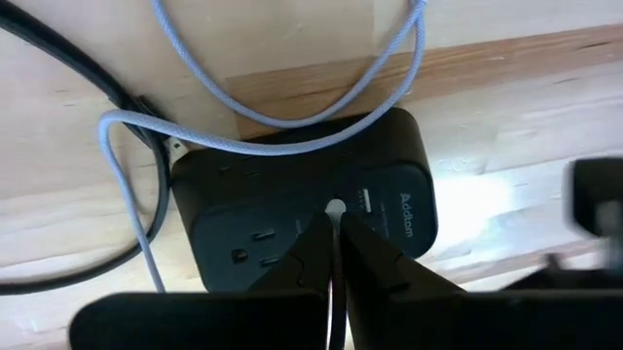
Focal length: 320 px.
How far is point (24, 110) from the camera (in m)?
0.139
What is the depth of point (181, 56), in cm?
13.8
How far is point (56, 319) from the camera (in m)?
0.224
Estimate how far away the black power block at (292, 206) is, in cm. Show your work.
Real size ≈ 11.0 cm
Endpoints: (186, 229), (431, 177)
Size in the image = sqrt((431 - 186)^2 + (229 - 177)^2) = 250 px
Depth = focal length * real size / size in the image = 320 * 11.0 / 250 = 14.1 cm
